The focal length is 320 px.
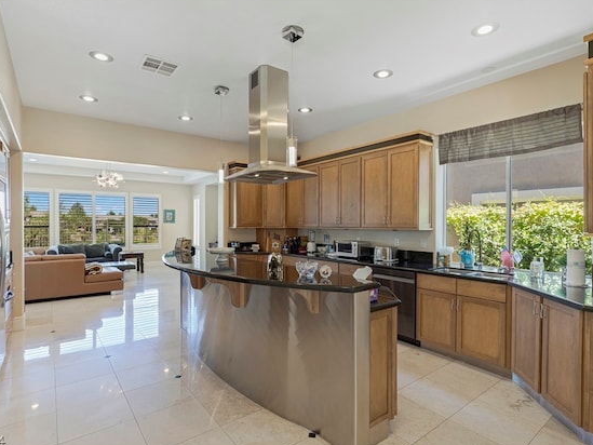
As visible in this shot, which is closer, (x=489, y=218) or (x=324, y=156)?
(x=489, y=218)

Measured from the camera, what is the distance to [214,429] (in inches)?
86.9

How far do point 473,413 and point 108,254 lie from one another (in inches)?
361

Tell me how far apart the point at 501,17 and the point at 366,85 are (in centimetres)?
145

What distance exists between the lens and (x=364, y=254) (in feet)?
15.6

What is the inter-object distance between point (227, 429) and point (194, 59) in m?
3.18

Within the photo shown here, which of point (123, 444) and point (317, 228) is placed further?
point (317, 228)

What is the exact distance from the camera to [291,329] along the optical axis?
2.31m

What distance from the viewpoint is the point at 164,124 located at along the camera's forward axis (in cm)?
518

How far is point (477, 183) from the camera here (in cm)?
399

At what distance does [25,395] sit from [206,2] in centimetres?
338

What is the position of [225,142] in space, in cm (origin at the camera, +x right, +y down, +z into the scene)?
(-137, -154, 618)

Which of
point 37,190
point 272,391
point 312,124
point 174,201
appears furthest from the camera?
point 174,201

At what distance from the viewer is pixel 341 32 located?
2715 mm

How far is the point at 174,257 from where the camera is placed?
12.3ft

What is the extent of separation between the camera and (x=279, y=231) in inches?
253

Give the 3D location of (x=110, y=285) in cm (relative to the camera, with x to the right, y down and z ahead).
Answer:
(-365, 124, 628)

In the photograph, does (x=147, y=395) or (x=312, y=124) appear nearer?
(x=147, y=395)

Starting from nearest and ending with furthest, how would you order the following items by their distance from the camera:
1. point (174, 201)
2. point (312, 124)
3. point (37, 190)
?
point (312, 124) → point (37, 190) → point (174, 201)

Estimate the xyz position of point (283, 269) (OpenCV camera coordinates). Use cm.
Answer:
(-11, 38, 259)

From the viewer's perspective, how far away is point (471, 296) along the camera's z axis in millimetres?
3228

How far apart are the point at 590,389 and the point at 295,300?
1.95 m

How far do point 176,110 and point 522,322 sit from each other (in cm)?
468
